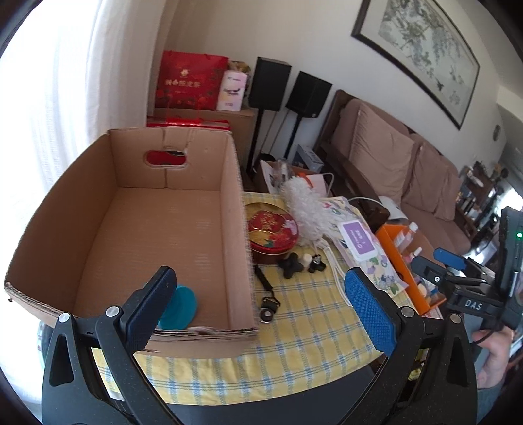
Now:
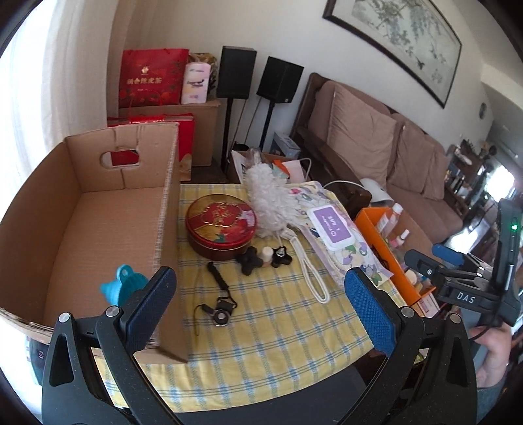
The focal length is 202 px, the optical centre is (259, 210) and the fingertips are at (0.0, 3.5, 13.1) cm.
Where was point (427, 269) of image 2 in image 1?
[434, 276]
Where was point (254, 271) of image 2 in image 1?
[294, 275]
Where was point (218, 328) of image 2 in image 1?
[263, 324]
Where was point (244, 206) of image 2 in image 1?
[287, 216]
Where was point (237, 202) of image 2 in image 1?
[281, 212]
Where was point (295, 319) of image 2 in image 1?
[328, 319]
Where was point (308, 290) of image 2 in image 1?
[339, 294]
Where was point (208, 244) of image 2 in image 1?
[258, 248]
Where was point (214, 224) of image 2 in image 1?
[263, 230]
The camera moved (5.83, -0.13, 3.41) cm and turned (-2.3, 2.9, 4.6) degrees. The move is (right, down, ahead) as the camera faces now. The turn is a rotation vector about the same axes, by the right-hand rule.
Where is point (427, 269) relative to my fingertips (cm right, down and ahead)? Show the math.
In image 1: (434, 276)
Lens distortion: too large to triangulate
Estimated depth ≈ 14.0 cm
Right of the camera ≈ 16.3 cm
Down from the camera ≈ 5.8 cm
Offset = (right, down, depth) - fingertips = (16.3, 5.8, 14.0) - (0.0, 3.5, 13.1) = (16.3, 2.3, 0.9) cm
Between the fingers? no
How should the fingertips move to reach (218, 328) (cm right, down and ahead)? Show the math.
In image 1: (263, 324)
Lens distortion: too large to triangulate
Estimated depth ≈ 22.5 cm
Right of the camera ≈ -5.4 cm
Down from the camera ≈ 15.2 cm
Offset = (right, down, depth) - fingertips = (-5.4, 15.2, 22.5) - (0.0, 3.5, 13.1) = (-5.4, 11.7, 9.4) cm
Between the fingers? no
